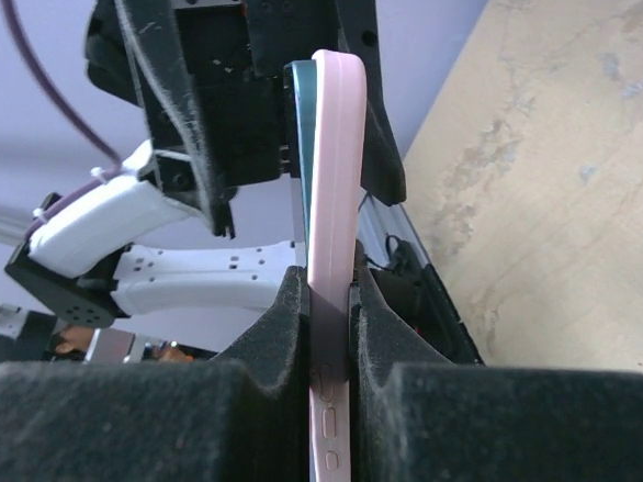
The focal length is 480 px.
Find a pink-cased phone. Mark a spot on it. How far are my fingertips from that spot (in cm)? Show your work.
Where the fingertips would meet: pixel (331, 275), depth: about 15.0 cm
Pink-cased phone: pixel (342, 76), depth: about 11.1 cm
Ahead = object depth - fingertip depth = 11.1 - 15.0 = -3.9 cm
Right of the fingertips: about 0.3 cm
Down from the fingertips: about -5.0 cm
Total distance = sqrt(ahead^2 + right^2 + down^2) = sqrt((-3.9)^2 + 0.3^2 + (-5.0)^2) = 6.3 cm
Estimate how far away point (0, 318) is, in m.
1.11
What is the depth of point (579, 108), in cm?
40.6
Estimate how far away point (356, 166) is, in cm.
11.5
